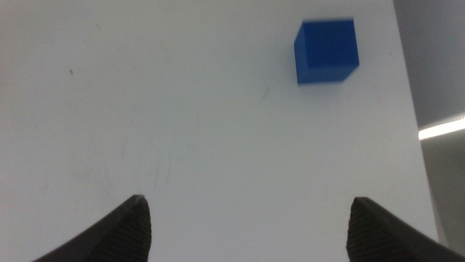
How far do the fingertips need to slide left or right to match up with the blue cube? Tell me briefly.
Around 8 cm to the right.
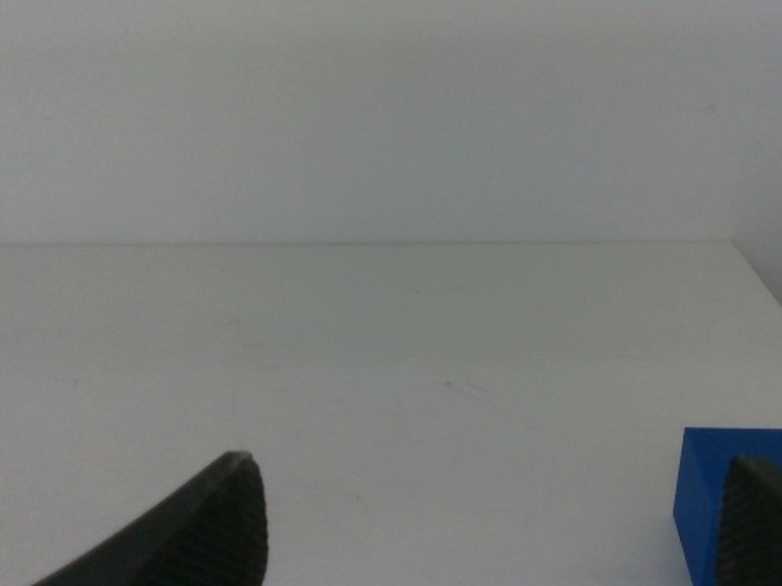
How far do the fingertips need to slide left or right to match up with the blue cube? Tell me briefly.
Around 10 cm to the right.
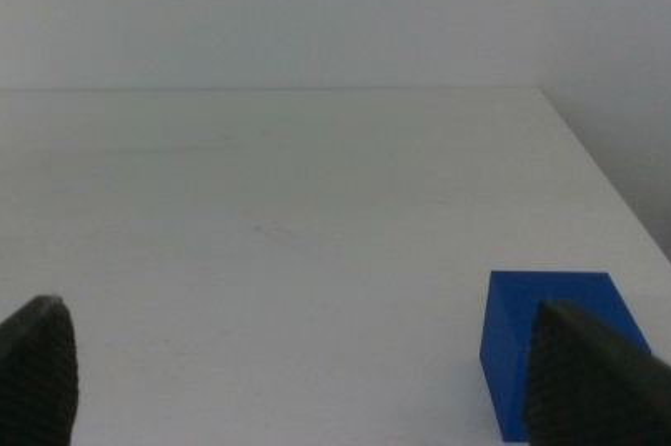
How far do the fingertips need to slide left or right to match up with the blue cube? Tell me briefly.
Around 10 cm to the right.
